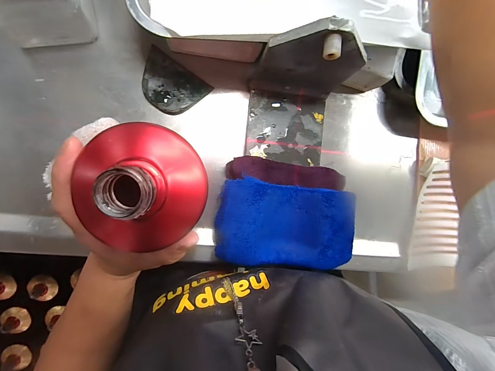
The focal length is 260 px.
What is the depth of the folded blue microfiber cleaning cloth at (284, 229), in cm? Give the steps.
Opposite edges: (214, 220), (354, 228)
Actual span ~ 15.9 cm
Span in pixels = sqrt((354 - 214)**2 + (228 - 220)**2) = 140 px
Depth = focal length * actual span / span in pixels = 260 * 15.9 / 140 = 29.5 cm
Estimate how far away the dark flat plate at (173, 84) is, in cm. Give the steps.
Opposite edges: (150, 47), (211, 91)
Actual span ~ 9.0 cm
Span in pixels = sqrt((211 - 150)**2 + (91 - 47)**2) = 75 px
Depth = focal length * actual span / span in pixels = 260 * 9.0 / 75 = 31.2 cm
